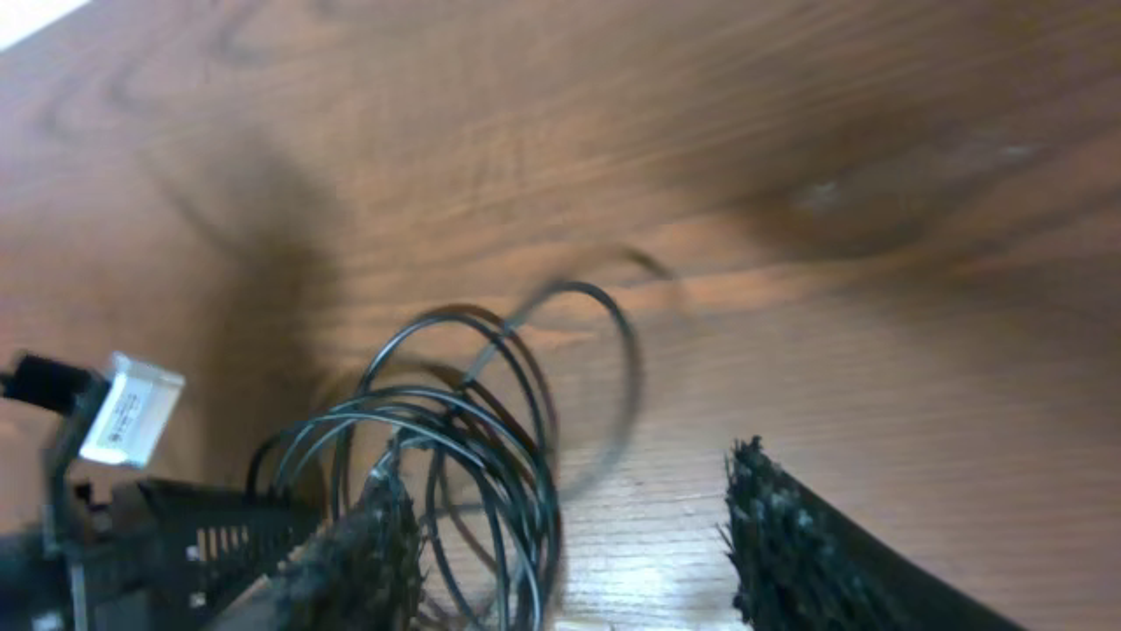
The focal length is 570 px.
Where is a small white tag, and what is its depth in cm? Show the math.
Pixel: (146, 388)
Edges: (115, 465), (150, 366)
Size in the image = √((150 − 115)² + (465 − 366)²) = 105 px
Physical size ≈ 4.1 cm
Distance = focal length × physical size ÷ size in the image = 570 × 4.1 ÷ 105 = 22.3 cm
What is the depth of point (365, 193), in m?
0.331
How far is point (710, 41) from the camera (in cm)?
26.9
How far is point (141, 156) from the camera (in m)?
0.411
